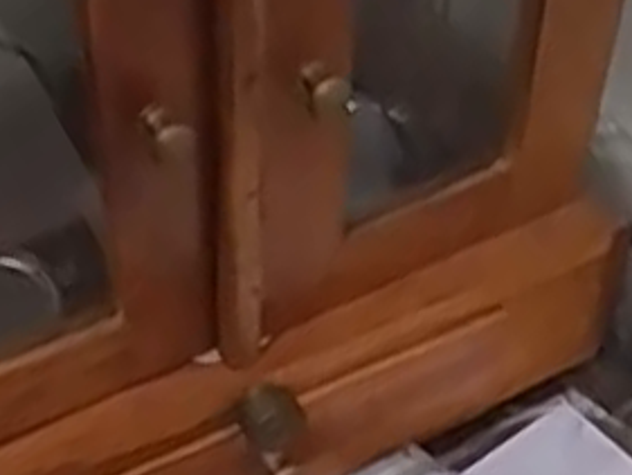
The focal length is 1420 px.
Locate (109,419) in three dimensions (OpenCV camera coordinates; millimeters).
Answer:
(-78, 69, 535)

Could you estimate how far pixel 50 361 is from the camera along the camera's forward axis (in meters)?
0.516

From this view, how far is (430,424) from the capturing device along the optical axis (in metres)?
0.643

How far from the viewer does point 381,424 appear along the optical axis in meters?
0.620

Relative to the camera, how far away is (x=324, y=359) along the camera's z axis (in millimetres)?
574

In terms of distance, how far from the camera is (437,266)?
0.596 m

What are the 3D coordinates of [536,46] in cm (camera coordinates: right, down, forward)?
(8.4, -7.3, 54.1)

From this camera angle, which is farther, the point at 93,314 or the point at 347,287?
the point at 347,287

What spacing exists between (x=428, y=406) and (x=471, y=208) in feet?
0.315

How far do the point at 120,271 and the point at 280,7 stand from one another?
0.119 metres

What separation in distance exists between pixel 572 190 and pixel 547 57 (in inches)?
3.88

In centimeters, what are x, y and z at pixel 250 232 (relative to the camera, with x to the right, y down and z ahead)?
(-2.3, -0.2, 50.6)

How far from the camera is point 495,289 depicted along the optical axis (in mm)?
610

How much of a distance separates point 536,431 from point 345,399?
0.117 meters

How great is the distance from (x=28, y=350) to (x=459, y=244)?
7.71 inches

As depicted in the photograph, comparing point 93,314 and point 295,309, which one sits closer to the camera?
point 93,314

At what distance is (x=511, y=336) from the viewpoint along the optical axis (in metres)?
0.636

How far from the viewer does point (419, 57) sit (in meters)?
0.694

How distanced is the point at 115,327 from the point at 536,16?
7.71 inches

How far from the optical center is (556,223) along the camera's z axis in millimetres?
630
